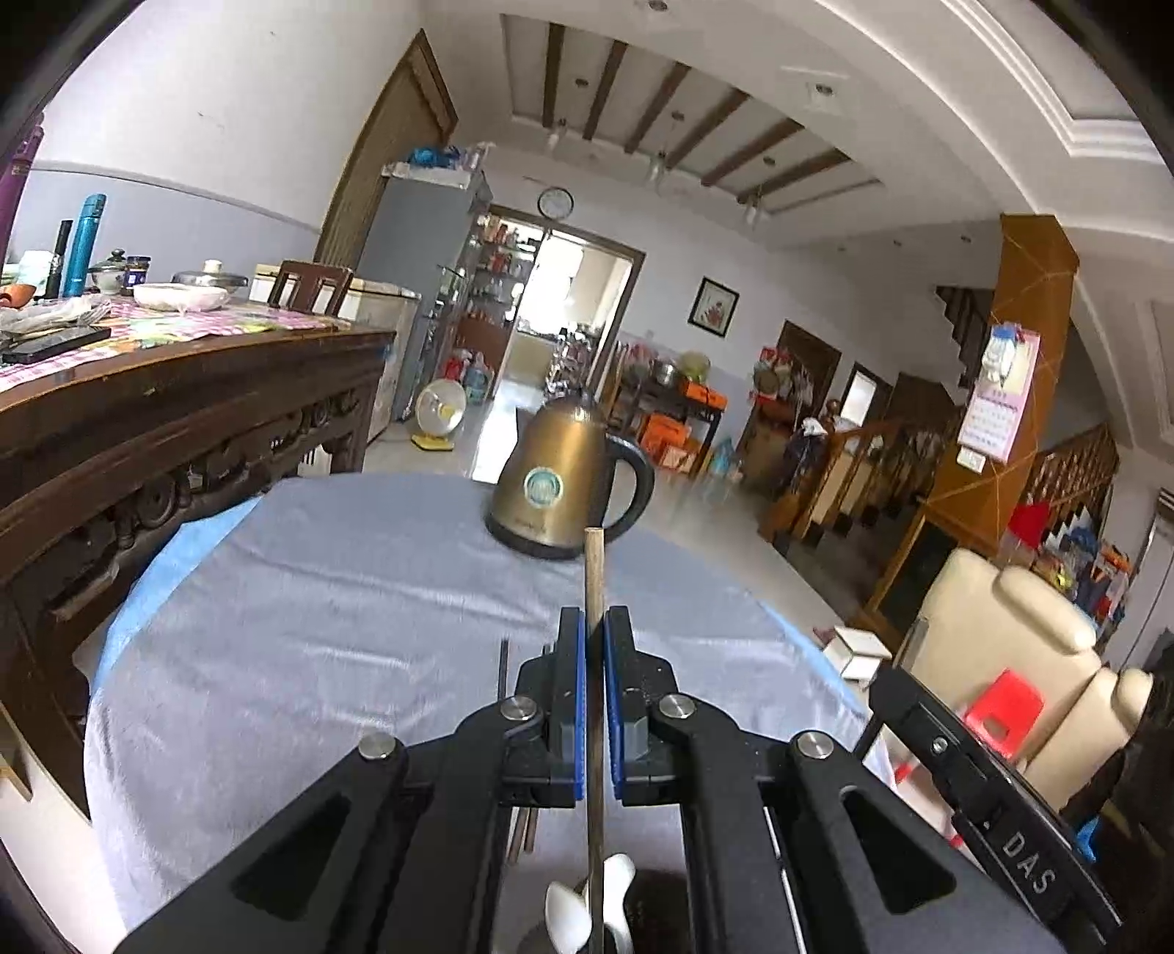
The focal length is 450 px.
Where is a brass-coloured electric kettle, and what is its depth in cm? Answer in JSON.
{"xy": [556, 478], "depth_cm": 58.8}
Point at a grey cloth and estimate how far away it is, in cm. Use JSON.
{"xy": [360, 604], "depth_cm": 39.8}
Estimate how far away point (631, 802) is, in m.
0.066
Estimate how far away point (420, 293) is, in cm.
232.5
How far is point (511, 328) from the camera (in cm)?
440.9
